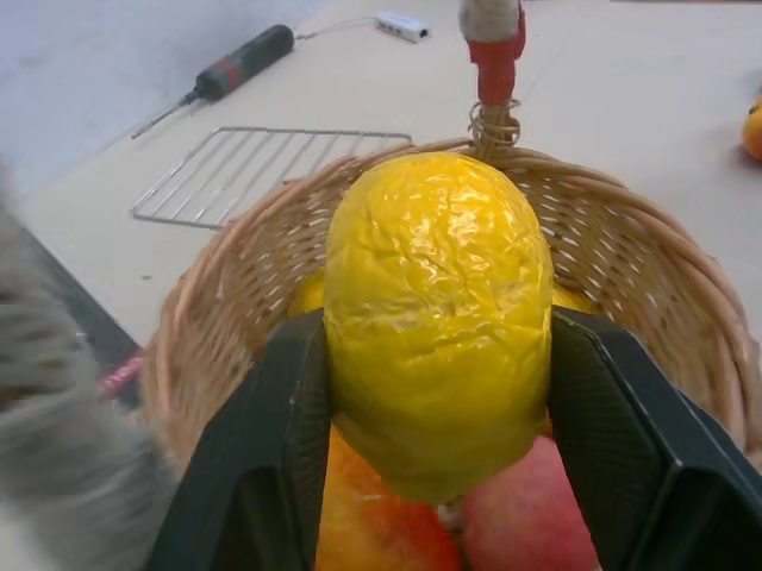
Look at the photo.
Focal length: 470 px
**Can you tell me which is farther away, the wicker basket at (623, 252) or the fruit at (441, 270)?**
Farther: the wicker basket

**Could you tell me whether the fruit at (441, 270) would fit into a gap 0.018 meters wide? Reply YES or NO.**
NO

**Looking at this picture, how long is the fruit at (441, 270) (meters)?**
I'd guess 0.071 meters.

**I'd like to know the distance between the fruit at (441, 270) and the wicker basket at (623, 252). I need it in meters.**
Roughly 0.176 meters in a straight line.

